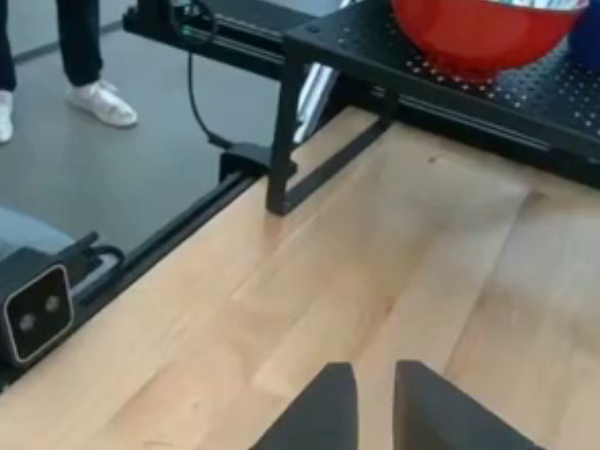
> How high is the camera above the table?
11.1 inches
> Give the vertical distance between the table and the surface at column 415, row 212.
0.0 inches
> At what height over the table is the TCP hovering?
8.0 inches
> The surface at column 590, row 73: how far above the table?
5.4 inches
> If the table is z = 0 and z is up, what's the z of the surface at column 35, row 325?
1.1 inches
